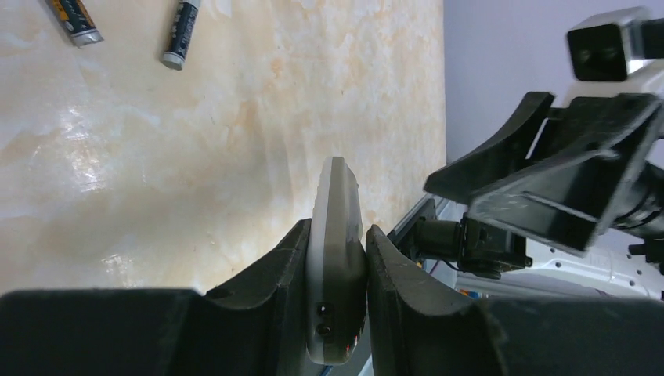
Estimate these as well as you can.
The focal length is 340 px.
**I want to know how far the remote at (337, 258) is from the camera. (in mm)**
106 mm

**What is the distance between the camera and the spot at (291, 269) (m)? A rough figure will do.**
0.09 m

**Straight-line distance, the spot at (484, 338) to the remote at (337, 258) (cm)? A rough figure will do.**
8 cm

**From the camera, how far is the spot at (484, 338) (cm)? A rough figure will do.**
3 cm

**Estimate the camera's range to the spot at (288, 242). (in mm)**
117 mm

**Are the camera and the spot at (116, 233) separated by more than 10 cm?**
yes

